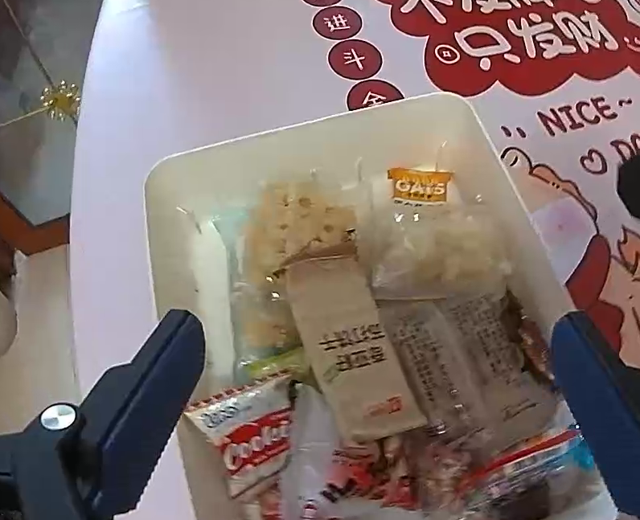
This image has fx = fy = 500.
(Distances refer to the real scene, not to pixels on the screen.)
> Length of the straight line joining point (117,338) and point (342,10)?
Approx. 42.3 centimeters
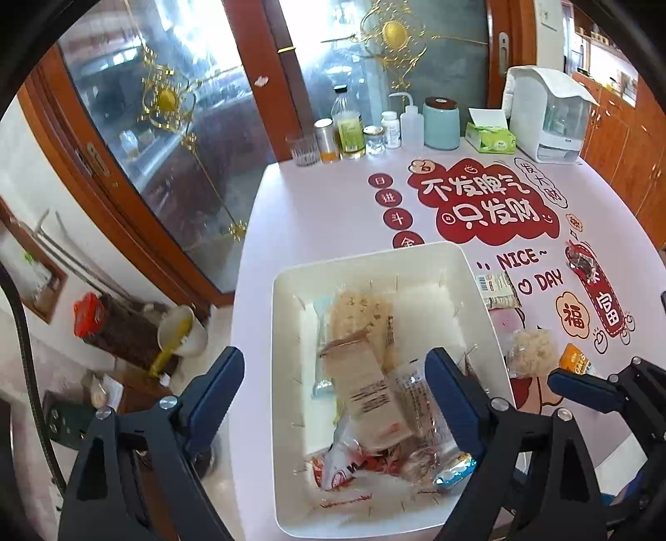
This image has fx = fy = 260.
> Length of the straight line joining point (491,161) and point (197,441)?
Approx. 75.7 centimeters
